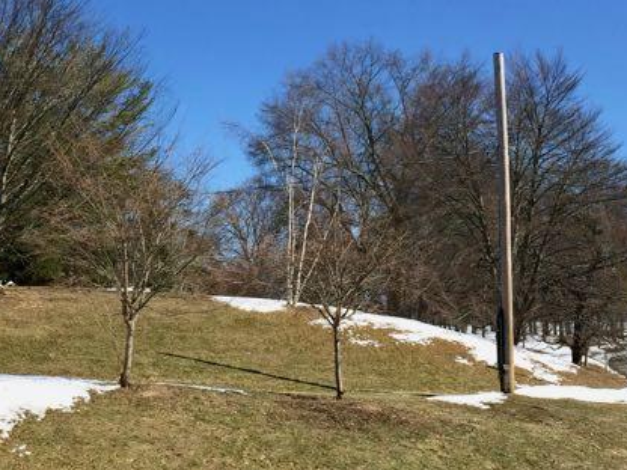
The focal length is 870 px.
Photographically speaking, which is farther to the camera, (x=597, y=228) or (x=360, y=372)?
(x=597, y=228)

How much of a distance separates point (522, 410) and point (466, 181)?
831 inches

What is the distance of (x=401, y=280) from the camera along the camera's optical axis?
34.9 metres

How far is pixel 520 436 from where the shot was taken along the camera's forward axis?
596 inches

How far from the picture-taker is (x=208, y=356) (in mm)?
23541

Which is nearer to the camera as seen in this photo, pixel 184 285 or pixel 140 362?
pixel 140 362

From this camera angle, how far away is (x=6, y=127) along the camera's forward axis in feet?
97.1

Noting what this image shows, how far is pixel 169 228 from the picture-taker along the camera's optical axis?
15.4 m

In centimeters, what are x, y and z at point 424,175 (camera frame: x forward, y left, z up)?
(4087, -533, 283)

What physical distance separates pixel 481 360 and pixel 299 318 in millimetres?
6201

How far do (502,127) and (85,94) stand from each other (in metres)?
17.2

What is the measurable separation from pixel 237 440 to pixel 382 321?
17.6 metres

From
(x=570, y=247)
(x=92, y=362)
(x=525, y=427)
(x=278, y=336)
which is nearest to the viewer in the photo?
(x=525, y=427)

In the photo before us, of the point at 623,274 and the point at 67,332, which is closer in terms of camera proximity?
the point at 67,332

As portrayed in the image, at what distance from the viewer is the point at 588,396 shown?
21.2 m

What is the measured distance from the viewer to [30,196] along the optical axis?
30600 millimetres

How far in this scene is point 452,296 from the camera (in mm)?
40996

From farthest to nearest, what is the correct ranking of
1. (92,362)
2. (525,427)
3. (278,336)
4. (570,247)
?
1. (570,247)
2. (278,336)
3. (92,362)
4. (525,427)

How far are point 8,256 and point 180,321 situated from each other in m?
9.58

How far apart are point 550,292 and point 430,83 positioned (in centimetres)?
1318

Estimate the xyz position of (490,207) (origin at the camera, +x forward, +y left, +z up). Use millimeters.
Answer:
(37470, -7804, 1229)

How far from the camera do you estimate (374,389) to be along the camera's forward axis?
2126cm

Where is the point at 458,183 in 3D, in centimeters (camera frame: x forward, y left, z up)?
(3799, -650, 231)
